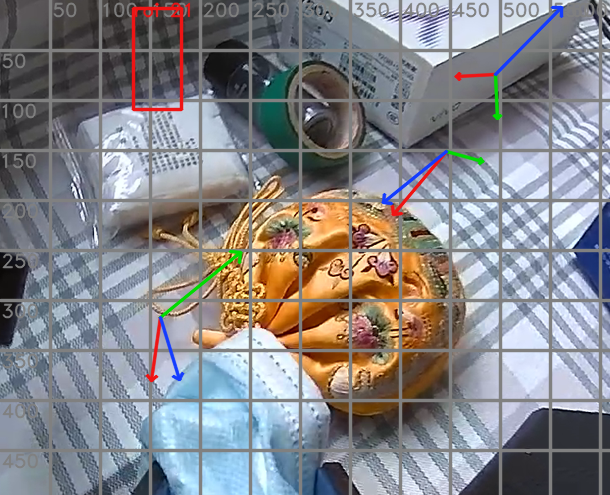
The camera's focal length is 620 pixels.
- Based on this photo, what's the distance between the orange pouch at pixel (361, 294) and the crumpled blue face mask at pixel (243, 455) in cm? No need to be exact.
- Roughly 9 cm in a straight line.
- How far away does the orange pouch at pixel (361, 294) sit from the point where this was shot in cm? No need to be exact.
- I'd say 20 cm.
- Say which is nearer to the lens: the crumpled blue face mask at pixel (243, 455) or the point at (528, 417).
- The crumpled blue face mask at pixel (243, 455) is the nearer one.
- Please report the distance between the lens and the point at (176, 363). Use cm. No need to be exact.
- Looks like 22 cm.
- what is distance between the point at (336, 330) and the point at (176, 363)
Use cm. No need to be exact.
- My estimate is 6 cm.
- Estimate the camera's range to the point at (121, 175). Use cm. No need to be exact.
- Close to 24 cm.
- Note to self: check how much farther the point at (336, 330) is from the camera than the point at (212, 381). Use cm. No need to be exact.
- Roughly 6 cm.
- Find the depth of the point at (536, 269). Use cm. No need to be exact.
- Estimated at 27 cm.
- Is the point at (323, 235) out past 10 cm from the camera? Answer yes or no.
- yes
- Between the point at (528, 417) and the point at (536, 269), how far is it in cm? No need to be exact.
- Roughly 8 cm.
